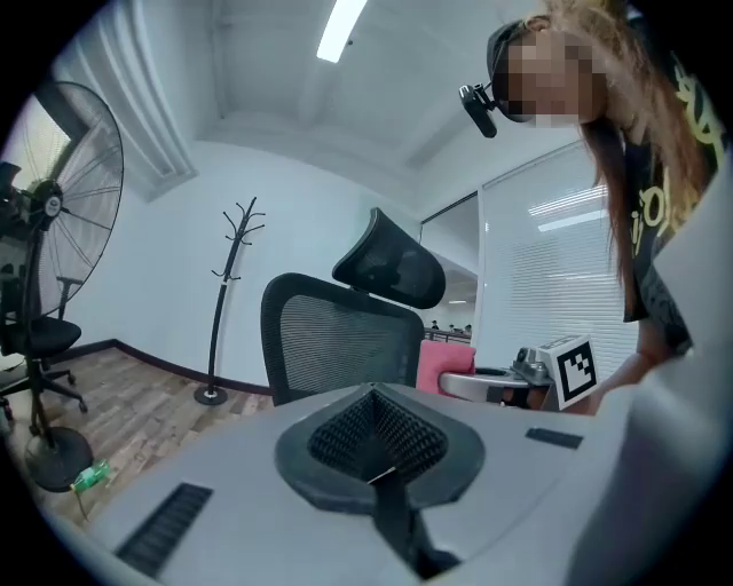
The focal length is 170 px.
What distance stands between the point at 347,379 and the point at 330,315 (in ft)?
0.48

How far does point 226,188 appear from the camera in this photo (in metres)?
1.27

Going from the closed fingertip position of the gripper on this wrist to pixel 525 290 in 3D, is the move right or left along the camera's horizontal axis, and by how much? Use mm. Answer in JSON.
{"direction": "right", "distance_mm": 1018}

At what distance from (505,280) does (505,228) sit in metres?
0.43

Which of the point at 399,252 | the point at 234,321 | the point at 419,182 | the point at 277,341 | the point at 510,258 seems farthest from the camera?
the point at 419,182

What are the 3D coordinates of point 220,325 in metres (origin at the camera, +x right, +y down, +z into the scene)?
(-1.294, 0.275, 1.238)

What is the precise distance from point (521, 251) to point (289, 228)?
1.94 metres

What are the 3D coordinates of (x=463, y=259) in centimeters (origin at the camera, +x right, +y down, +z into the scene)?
(105.3, -38.9, 174.6)

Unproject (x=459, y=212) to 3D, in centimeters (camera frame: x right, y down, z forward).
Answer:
(99.6, -89.1, 164.0)

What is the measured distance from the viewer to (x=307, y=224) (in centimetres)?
159.2

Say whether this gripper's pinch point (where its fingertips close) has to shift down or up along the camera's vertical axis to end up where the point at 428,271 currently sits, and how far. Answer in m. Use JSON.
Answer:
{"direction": "up", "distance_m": 0.117}

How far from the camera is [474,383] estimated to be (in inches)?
6.38

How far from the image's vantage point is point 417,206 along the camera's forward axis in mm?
2207

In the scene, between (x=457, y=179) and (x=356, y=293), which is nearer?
(x=356, y=293)

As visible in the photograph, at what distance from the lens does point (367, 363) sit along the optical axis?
403 mm

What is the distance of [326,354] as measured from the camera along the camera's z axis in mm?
342

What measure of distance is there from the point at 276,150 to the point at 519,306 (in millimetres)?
2743

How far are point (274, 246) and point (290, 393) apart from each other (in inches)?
59.59

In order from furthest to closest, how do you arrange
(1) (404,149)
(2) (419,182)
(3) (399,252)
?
(2) (419,182) → (1) (404,149) → (3) (399,252)

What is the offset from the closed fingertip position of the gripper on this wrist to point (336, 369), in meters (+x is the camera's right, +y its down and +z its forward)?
(-0.075, 0.106, 0.236)

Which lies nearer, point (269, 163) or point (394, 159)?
point (269, 163)

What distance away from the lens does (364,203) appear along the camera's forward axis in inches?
74.18

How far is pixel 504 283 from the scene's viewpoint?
1041 millimetres

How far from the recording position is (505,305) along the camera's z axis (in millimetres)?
1008

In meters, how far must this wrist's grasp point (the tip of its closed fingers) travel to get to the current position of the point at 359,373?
0.30

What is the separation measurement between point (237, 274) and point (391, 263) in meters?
1.51

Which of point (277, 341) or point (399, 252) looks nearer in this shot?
point (277, 341)
